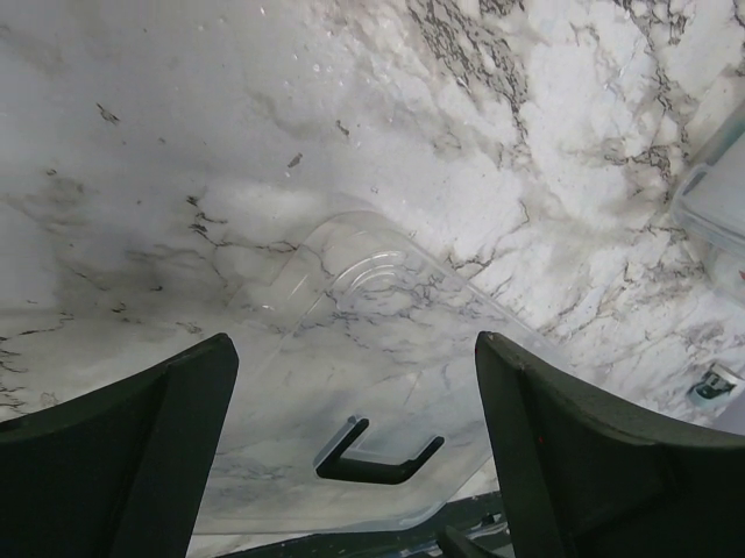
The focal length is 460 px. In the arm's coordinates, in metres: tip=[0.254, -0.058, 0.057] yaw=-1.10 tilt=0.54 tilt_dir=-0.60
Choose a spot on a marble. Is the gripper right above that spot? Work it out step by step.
Marble: at (182, 138)
Going straight down, the gripper lands at: (304, 271)
Error right in the image: about -0.034 m
Error up in the image: about 0.059 m
Image right, in the arm's axes = (cos(yaw), sin(yaw)) = (cos(-1.10), sin(-1.10)) = (0.454, -0.891)
Image up, in the arm's axes = (-sin(yaw), cos(yaw)) = (0.891, 0.454)
Move = error right * image right + error up * image up = -0.034 * (0.454, -0.891) + 0.059 * (0.891, 0.454) = (0.037, 0.057) m
Target = tip + move = (0.254, -0.058) + (0.037, 0.057) = (0.291, -0.001) m
Distance to move = sqrt(0.037^2 + 0.057^2) = 0.068 m
Lined up (within 0.02 m)? 0.068 >= 0.02, so no
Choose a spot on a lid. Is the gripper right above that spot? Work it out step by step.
Lid: at (355, 429)
Going straight down, the gripper lands at: (304, 271)
Error right in the image: about 0.020 m
Error up in the image: about -0.119 m
Image right, in the arm's axes = (cos(yaw), sin(yaw)) = (cos(-1.10), sin(-1.10)) = (0.454, -0.891)
Image up, in the arm's axes = (-sin(yaw), cos(yaw)) = (0.891, 0.454)
Move = error right * image right + error up * image up = 0.020 * (0.454, -0.891) + (-0.119) * (0.891, 0.454) = (-0.097, -0.072) m
Target = tip + move = (0.254, -0.058) + (-0.097, -0.072) = (0.157, -0.130) m
Distance to move = sqrt((-0.097)^2 + (-0.072)^2) = 0.121 m
Lined up (within 0.02 m)? 0.121 >= 0.02, so no
